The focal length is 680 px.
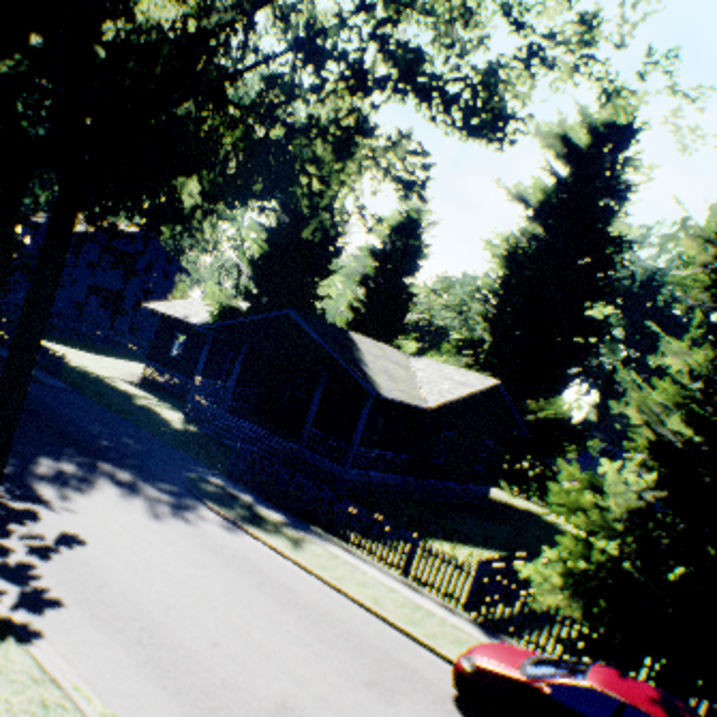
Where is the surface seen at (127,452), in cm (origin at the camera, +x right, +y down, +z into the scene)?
(-784, 322, 2228)

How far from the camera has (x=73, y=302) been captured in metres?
52.3

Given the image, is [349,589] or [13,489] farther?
[349,589]

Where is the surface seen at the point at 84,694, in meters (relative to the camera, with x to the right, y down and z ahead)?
(-3.74, 4.61, 8.96)

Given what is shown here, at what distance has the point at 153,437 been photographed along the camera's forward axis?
2616 centimetres

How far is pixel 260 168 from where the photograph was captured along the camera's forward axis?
804cm

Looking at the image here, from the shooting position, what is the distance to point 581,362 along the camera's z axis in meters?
41.8

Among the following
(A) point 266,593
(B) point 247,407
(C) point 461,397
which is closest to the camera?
(A) point 266,593

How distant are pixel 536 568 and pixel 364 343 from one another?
17.6 meters

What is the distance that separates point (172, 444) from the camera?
86.5 ft

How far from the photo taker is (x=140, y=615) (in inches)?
462

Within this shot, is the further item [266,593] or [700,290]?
[700,290]

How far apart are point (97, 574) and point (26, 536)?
180 centimetres

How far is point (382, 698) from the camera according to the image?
12.4m

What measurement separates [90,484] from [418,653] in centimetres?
917

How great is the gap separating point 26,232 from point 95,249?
953 centimetres

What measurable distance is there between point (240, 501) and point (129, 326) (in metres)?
40.2

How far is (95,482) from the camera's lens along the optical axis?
706 inches

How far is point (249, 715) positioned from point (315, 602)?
18.4 feet

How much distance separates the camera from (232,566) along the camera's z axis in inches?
625

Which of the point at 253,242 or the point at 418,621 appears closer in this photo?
the point at 418,621

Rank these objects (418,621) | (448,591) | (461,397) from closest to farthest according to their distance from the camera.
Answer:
(418,621), (448,591), (461,397)

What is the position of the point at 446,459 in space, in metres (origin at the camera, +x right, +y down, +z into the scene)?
(4.08, 4.97, 35.41)
